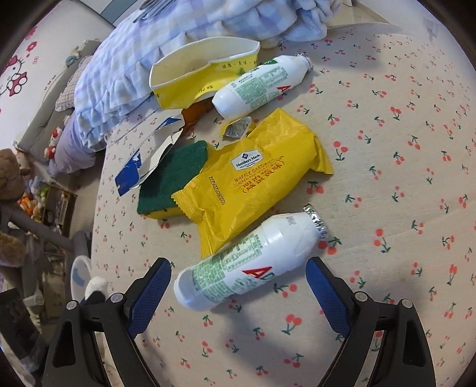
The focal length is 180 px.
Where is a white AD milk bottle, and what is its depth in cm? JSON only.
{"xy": [281, 243], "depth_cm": 10.0}
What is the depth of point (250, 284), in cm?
10.8
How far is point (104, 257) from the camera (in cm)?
23.0
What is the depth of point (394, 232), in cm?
9.9
